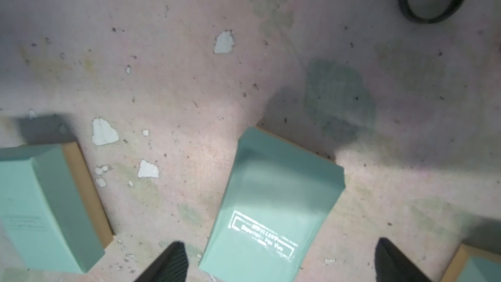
The box @ (35, 181) lies to the gripper's left.
Depth-wise, along the approach, the box @ (35, 181) lies in front of the fingers by 4.0 cm.
